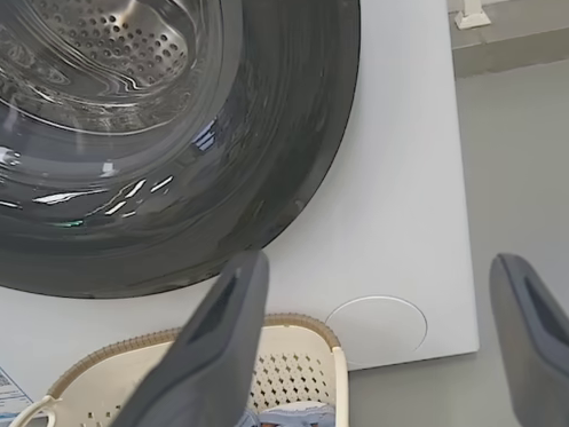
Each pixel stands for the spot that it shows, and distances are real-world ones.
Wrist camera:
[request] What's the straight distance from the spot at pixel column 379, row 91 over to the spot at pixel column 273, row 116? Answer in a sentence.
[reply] The direct distance between the spot at pixel column 379, row 91 and the spot at pixel column 273, row 116 works out to 8.3 centimeters.
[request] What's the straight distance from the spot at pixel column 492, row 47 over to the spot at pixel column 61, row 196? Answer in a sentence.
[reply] The direct distance between the spot at pixel column 492, row 47 and the spot at pixel column 61, row 196 works out to 92.3 centimeters.
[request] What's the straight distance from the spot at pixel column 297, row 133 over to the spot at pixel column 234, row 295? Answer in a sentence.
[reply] The direct distance between the spot at pixel column 297, row 133 and the spot at pixel column 234, row 295 works out to 31.2 centimeters.
